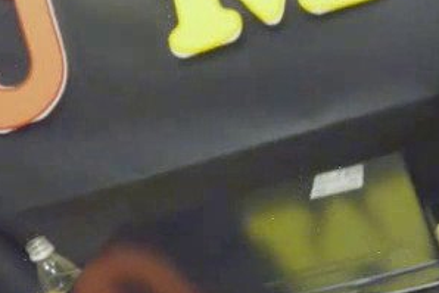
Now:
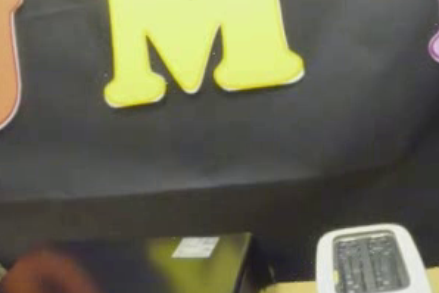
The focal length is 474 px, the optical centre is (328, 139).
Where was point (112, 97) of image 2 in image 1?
[179, 46]
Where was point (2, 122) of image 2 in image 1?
[50, 104]
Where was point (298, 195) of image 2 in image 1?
[421, 123]
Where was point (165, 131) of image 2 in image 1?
[248, 76]
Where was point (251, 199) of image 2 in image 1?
[364, 134]
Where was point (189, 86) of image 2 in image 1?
[269, 16]
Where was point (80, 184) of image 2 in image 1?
[156, 157]
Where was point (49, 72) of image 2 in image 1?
[97, 35]
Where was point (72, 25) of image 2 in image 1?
out of view
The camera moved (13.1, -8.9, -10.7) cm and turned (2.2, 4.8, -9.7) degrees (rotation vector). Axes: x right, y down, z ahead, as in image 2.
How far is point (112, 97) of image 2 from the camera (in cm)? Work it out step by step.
Same point in image 1: (179, 46)
Lens distortion: too large to triangulate
Estimated depth ≈ 78.1 cm
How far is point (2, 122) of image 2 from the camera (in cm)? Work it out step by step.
Same point in image 1: (50, 104)
Lens distortion: too large to triangulate
Estimated depth ≈ 77.0 cm
